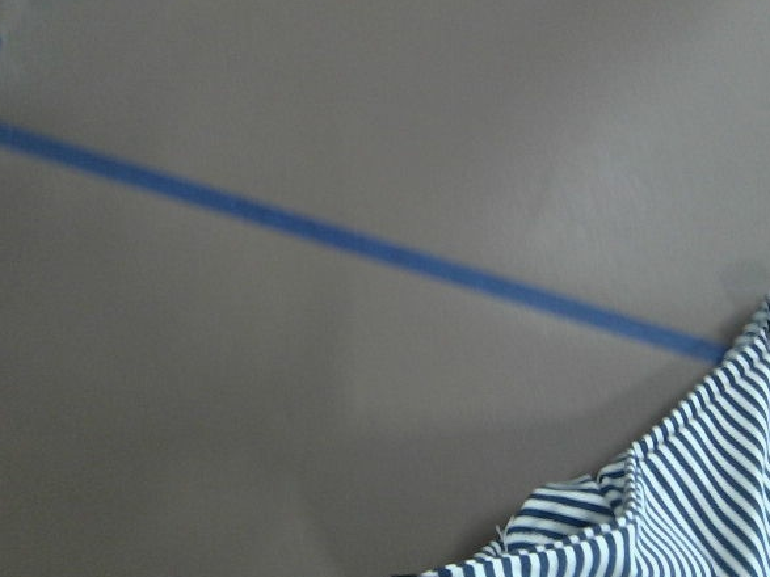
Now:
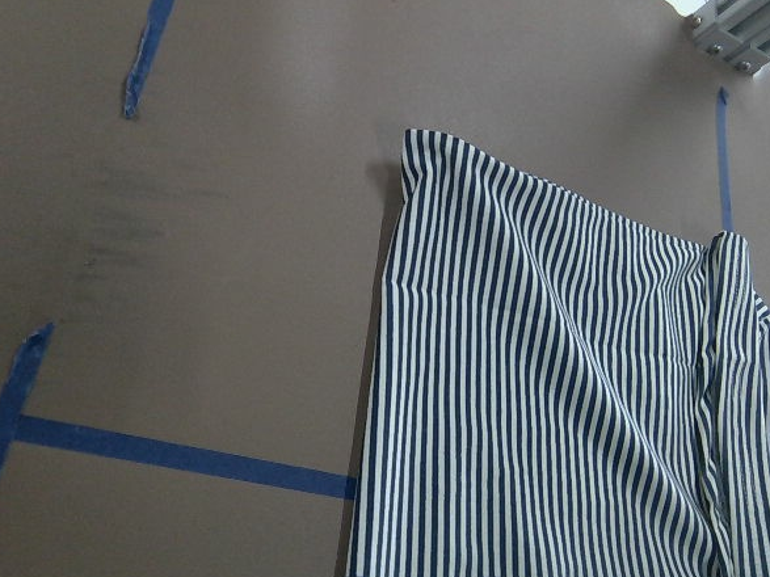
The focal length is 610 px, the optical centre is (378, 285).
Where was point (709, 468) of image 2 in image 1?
out of view
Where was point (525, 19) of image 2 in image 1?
out of view
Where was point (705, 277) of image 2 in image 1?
out of view
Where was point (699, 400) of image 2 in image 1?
out of view
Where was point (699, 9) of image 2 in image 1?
out of view
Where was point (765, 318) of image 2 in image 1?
out of view
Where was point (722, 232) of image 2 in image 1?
out of view
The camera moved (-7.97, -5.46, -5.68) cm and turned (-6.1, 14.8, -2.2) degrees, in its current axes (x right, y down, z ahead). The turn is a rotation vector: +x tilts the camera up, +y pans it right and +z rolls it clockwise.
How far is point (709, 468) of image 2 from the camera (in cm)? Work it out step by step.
Same point in image 1: out of view, so can't triangulate
Depth ≈ 35.2 cm
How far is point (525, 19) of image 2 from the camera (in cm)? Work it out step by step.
Same point in image 1: out of view, so can't triangulate
Depth ≈ 41.9 cm
